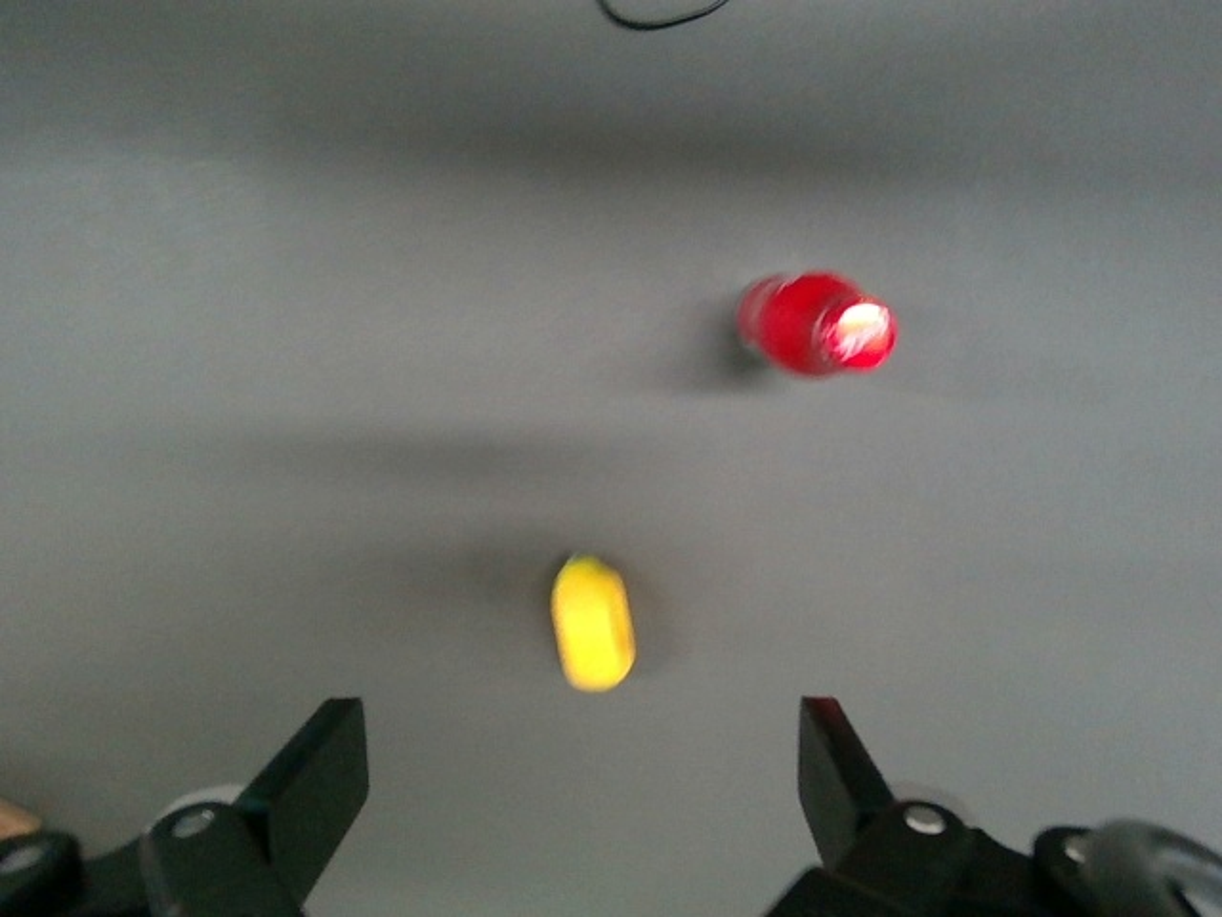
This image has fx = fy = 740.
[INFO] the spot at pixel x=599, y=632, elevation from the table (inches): 1.9
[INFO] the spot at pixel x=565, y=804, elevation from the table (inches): 0.0
